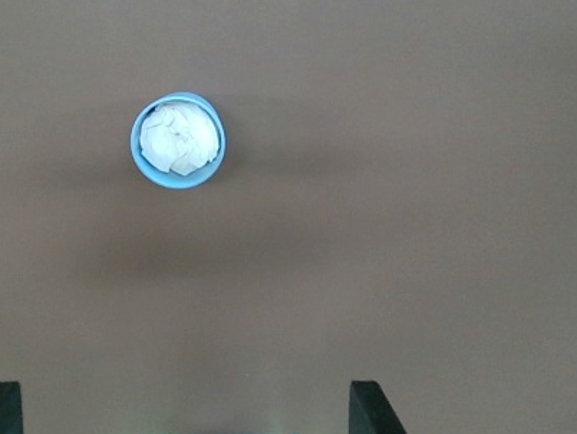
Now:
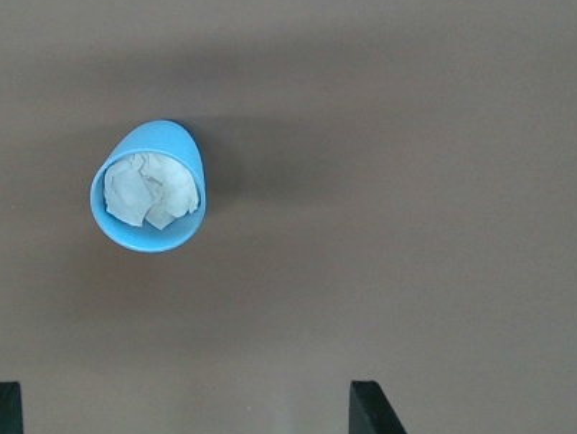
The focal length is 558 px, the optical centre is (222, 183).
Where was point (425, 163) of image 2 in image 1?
[406, 143]
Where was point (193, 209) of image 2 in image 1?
[212, 157]
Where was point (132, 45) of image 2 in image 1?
[167, 31]
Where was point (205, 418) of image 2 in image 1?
[206, 384]
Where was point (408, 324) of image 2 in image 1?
[392, 295]
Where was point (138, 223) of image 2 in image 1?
[165, 170]
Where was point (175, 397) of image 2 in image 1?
[180, 361]
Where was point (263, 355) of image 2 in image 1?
[262, 321]
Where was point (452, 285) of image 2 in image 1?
[431, 258]
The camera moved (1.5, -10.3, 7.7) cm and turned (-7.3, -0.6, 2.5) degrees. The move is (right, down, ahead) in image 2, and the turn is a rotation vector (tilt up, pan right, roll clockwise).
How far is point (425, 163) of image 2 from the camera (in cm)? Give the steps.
Match in image 1: (406, 143)
Lens distortion: small
Corrected for the turn = (406, 143) rotated by (7.3, 0.6, -2.5) degrees = (412, 62)
Parallax in y = 62 - 163 = -101 px
Pixels from centre = 62 - 183 = -121 px
Depth = (focal length · move down - pixels from centre · move ahead) / parallax = (558 · (-10.3) - (-121) · 7.7) / (-101) = (-5747.4 - (-931.7)) / (-101) = -4815.7 / (-101) = 47.7 cm
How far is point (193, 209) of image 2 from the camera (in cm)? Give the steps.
Match in image 1: (212, 157)
Lens distortion: small
Corrected for the turn = (212, 157) rotated by (7.3, 0.6, -2.5) degrees = (215, 85)
Parallax in y = 85 - 209 = -124 px
Pixels from centre = 85 - 183 = -98 px
Depth = (focal length · move down - pixels from centre · move ahead) / parallax = (558 · (-10.3) - (-98) · 7.7) / (-124) = (-5747.4 - (-754.6)) / (-124) = -4992.8 / (-124) = 40.3 cm
